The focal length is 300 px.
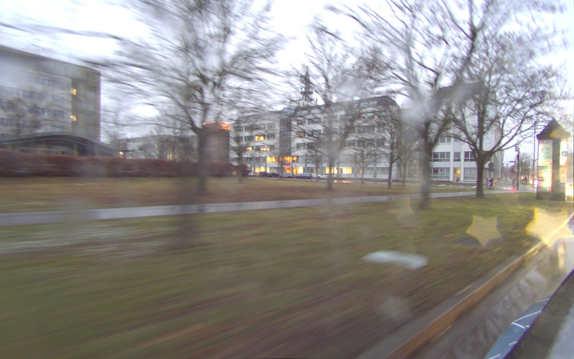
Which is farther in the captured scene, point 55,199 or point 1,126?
point 1,126

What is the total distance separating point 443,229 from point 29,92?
3324cm

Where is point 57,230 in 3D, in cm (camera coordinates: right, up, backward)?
(-480, -112, -631)

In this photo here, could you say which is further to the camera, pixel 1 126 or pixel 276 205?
pixel 1 126

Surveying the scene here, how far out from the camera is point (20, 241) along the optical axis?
214 inches

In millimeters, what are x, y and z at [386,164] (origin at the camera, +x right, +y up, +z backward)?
(26455, 2865, -75912)

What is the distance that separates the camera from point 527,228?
26.2ft

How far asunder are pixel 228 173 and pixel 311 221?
106ft

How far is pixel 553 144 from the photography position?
63.7 feet

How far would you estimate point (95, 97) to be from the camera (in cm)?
833

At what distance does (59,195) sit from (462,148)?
2855 inches

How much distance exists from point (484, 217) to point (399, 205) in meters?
3.51

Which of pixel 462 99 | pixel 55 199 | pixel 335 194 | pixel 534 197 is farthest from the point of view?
pixel 534 197

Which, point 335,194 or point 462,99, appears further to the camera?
point 335,194

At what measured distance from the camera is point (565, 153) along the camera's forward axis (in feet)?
62.7

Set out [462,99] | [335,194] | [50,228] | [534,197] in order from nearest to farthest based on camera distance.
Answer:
[50,228] → [462,99] → [335,194] → [534,197]

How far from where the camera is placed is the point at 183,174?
34317mm

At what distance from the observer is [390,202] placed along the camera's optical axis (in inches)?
542

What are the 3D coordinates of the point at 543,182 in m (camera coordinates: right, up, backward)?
(17.56, -0.41, -20.02)

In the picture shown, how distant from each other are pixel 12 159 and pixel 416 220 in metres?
28.0

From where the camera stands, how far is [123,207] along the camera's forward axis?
10.3m

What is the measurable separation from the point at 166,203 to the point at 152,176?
2138 centimetres

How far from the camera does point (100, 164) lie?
27.2 meters
